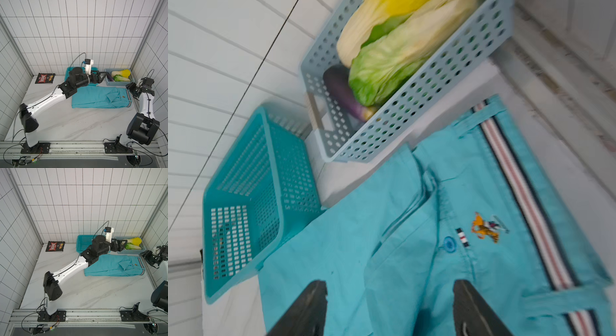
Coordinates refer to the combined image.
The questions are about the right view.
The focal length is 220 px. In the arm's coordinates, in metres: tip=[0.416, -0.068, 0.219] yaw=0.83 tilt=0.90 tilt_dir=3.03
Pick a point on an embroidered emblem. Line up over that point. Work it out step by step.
Embroidered emblem: at (486, 227)
Spot straight below the gripper: (487, 251)
Gap right in the picture: about 0.002 m
Gap up in the picture: about 0.022 m
Picture right, in the arm's axes = (cos(yaw), sin(yaw)) = (cos(0.83), sin(0.83)) = (0.675, 0.738)
Picture up, in the arm's axes = (-sin(yaw), cos(yaw)) = (-0.738, 0.675)
Move = gap right * picture right + gap up * picture up = 0.002 * (0.675, 0.738) + 0.022 * (-0.738, 0.675) = (-0.015, 0.016) m
Goal = tip + move = (0.416, -0.068) + (-0.015, 0.016) = (0.401, -0.052) m
Length of the move = sqrt((-0.015)^2 + 0.016^2) = 0.022 m
Already lined up (within 0.02 m)? 0.022 >= 0.02, so no
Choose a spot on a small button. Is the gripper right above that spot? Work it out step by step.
Small button: at (449, 243)
Spot straight below the gripper: (487, 251)
Gap right in the picture: about -0.043 m
Gap up in the picture: about 0.004 m
Picture right, in the arm's axes = (cos(yaw), sin(yaw)) = (cos(0.83), sin(0.83)) = (0.675, 0.738)
Picture up, in the arm's axes = (-sin(yaw), cos(yaw)) = (-0.738, 0.675)
Move = gap right * picture right + gap up * picture up = -0.043 * (0.675, 0.738) + 0.004 * (-0.738, 0.675) = (-0.032, -0.029) m
Goal = tip + move = (0.416, -0.068) + (-0.032, -0.029) = (0.384, -0.097) m
Length of the move = sqrt((-0.032)^2 + (-0.029)^2) = 0.043 m
Lined up (within 0.02 m)? 0.043 >= 0.02, so no
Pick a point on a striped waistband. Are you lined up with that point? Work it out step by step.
Striped waistband: at (523, 200)
Spot straight below the gripper: (487, 251)
Gap right in the picture: about 0.037 m
Gap up in the picture: about 0.044 m
Picture right, in the arm's axes = (cos(yaw), sin(yaw)) = (cos(0.83), sin(0.83)) = (0.675, 0.738)
Picture up, in the arm's axes = (-sin(yaw), cos(yaw)) = (-0.738, 0.675)
Move = gap right * picture right + gap up * picture up = 0.037 * (0.675, 0.738) + 0.044 * (-0.738, 0.675) = (-0.007, 0.057) m
Goal = tip + move = (0.416, -0.068) + (-0.007, 0.057) = (0.409, -0.011) m
Length of the move = sqrt((-0.007)^2 + 0.057^2) = 0.057 m
Lined up (within 0.02 m)? 0.057 >= 0.02, so no
